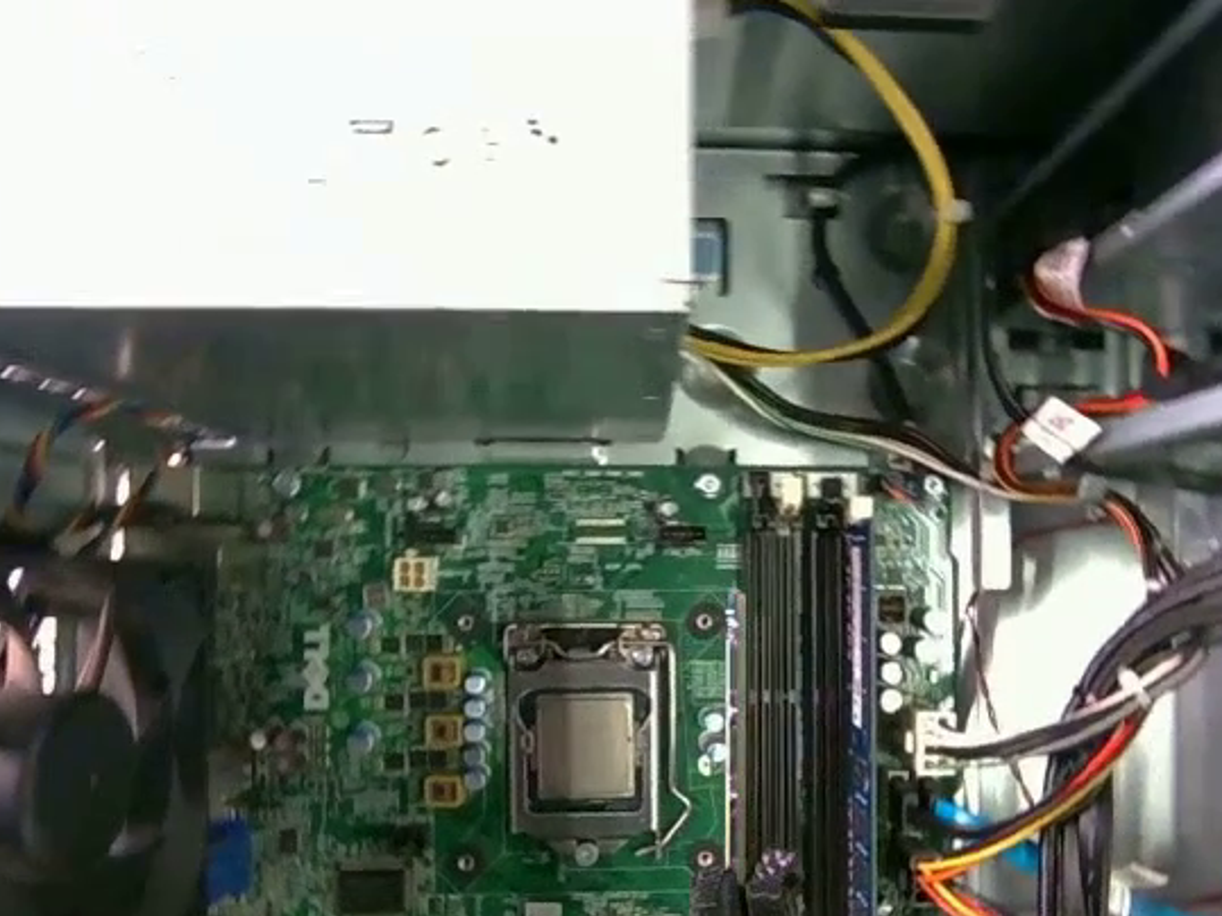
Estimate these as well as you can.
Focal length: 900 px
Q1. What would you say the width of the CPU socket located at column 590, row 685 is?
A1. 0.047 metres

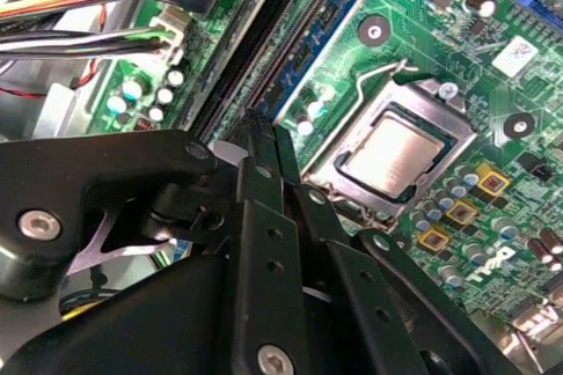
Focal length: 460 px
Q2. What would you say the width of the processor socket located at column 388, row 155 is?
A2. 0.056 metres

